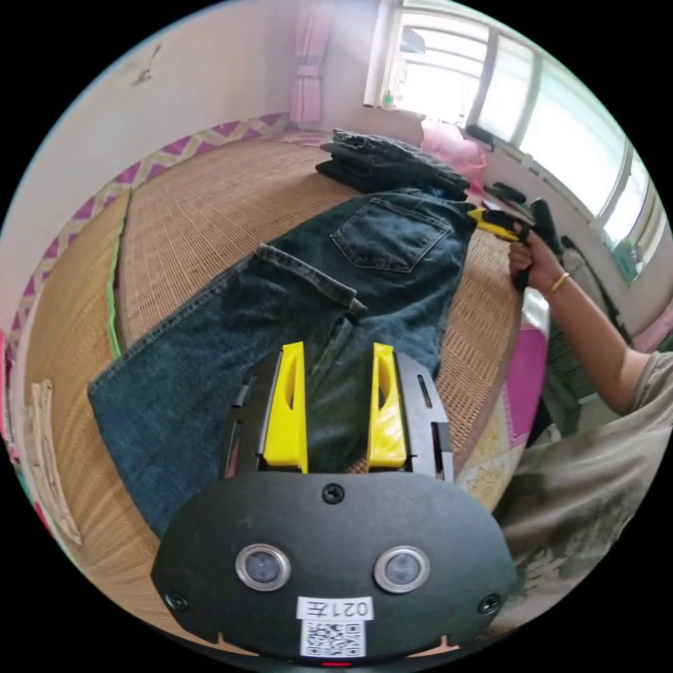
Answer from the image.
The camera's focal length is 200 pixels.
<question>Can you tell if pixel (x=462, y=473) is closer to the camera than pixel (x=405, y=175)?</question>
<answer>yes</answer>
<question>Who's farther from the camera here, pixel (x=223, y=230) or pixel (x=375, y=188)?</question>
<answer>pixel (x=375, y=188)</answer>
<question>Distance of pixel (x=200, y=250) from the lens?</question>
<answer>12 inches</answer>
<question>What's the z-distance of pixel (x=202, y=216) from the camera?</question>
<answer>15 inches</answer>
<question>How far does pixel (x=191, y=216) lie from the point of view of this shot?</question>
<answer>15 inches</answer>
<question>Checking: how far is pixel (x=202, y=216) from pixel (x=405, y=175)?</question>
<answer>21 inches</answer>
